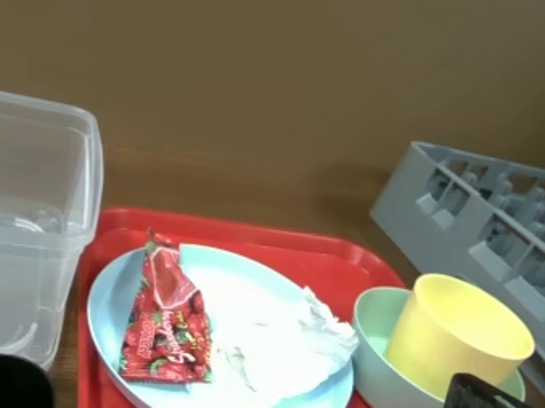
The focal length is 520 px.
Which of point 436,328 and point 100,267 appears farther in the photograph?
point 100,267

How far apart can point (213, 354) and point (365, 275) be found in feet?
0.728

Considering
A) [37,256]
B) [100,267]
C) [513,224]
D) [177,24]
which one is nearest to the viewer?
[37,256]

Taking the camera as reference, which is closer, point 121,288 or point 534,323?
point 121,288

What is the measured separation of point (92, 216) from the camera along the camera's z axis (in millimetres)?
267

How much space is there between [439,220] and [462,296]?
20.9 cm

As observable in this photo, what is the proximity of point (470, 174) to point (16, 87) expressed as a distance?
54.4cm

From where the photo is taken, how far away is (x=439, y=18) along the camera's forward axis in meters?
0.653

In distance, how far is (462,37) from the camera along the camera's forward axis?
67.6 centimetres

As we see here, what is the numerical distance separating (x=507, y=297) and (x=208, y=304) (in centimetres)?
26.9

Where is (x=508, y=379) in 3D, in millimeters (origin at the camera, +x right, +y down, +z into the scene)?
(147, 111, 349)

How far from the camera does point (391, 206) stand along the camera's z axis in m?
0.643

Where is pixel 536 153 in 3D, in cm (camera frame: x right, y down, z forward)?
(37.2, -7.2, 81.0)

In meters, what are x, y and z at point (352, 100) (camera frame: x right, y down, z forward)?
(0.096, -0.128, 0.672)

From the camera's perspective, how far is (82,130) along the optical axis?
14.77 inches

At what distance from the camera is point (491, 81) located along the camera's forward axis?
722 millimetres

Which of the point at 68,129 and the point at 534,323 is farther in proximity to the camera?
the point at 534,323

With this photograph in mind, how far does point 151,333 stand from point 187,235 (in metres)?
0.152

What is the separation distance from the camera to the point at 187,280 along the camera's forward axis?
0.377 meters

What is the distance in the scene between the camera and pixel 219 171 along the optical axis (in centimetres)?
63.7

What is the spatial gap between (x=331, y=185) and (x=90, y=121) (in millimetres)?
410

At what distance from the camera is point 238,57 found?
0.596 m

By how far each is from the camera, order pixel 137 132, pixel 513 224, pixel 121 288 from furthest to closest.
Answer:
pixel 137 132 > pixel 513 224 > pixel 121 288
